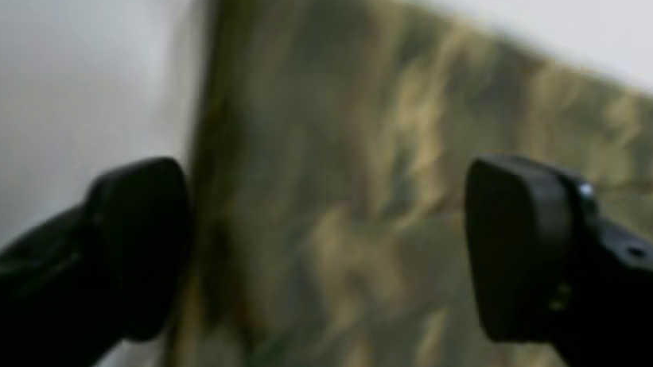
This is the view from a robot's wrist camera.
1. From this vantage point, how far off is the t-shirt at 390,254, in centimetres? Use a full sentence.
From the viewpoint of this photo, the t-shirt at 390,254 is 16.9 centimetres away.
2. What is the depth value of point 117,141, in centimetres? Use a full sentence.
The distance from the camera to point 117,141 is 13.5 centimetres.
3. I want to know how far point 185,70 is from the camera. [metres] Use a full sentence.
Point 185,70 is at a depth of 0.146 metres.
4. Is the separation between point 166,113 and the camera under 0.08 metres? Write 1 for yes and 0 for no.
0
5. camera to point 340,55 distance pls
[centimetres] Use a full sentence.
From where the picture was taken, point 340,55 is about 16.8 centimetres away.
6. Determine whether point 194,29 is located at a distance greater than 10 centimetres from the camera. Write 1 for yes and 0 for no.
1
